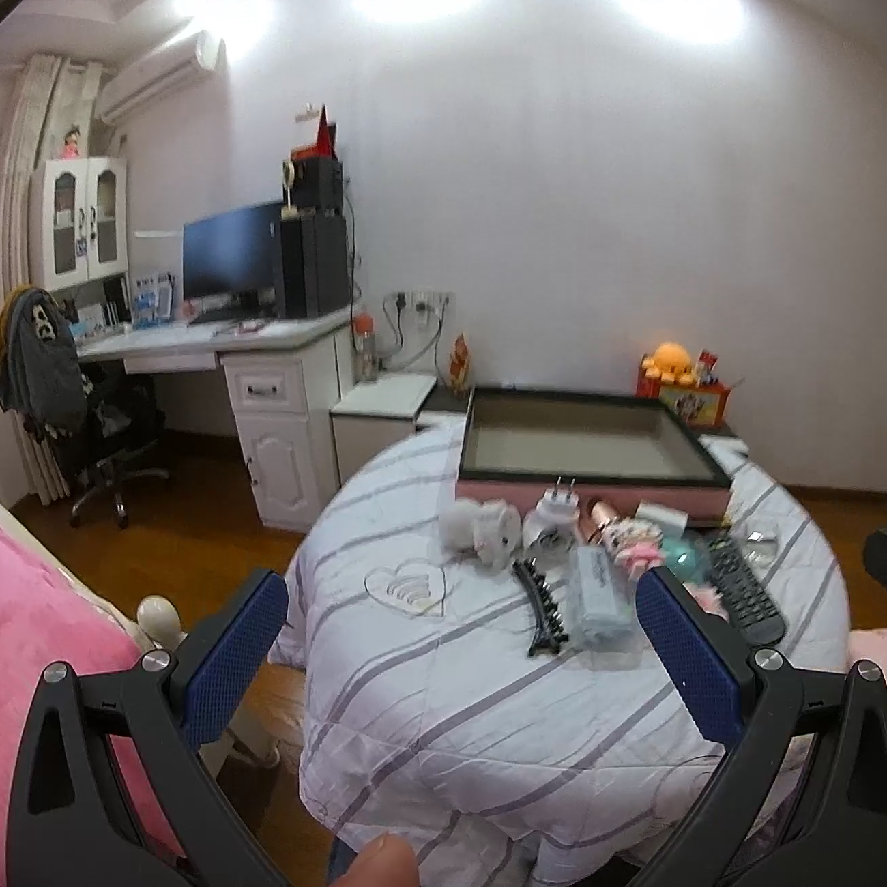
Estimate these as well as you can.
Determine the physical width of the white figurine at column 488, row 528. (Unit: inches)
1.7 in
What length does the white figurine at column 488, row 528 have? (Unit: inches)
2.7 in
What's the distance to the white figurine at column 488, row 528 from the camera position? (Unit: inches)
13.2 in
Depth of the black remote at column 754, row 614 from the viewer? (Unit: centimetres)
25.5 cm
